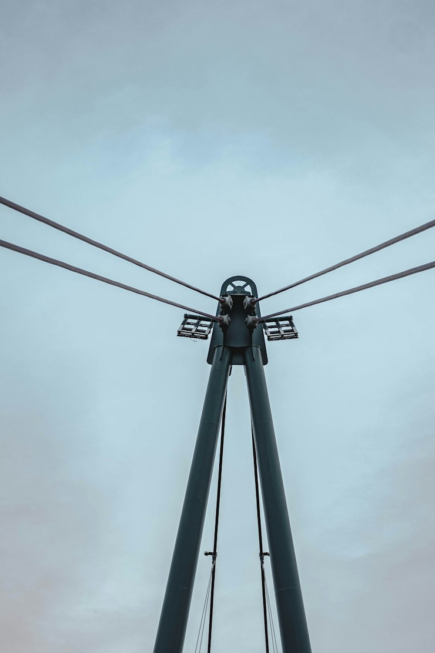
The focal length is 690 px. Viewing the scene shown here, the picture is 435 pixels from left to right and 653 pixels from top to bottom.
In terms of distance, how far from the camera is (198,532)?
20.1 meters

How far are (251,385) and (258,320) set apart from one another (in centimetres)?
271

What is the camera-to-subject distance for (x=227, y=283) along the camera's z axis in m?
27.7

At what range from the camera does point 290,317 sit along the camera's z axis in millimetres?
25014

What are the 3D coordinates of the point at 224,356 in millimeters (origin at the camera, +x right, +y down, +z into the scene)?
(239, 1038, 24269)

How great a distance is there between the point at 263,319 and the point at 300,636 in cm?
1079

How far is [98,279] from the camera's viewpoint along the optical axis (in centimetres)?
1625

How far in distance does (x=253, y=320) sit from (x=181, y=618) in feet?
34.1

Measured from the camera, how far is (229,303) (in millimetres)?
25830

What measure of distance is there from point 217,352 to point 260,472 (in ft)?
16.8

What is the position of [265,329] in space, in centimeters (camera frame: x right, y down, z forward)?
(176, 12, 2534)

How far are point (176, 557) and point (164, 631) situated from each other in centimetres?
194

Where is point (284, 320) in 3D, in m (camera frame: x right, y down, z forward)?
(2.44, -0.20, 25.18)

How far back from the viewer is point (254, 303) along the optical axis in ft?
84.8

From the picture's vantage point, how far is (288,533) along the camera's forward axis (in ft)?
64.0

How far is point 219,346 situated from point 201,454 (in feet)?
14.4

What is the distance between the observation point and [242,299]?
85.9 feet

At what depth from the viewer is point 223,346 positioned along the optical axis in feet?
80.4
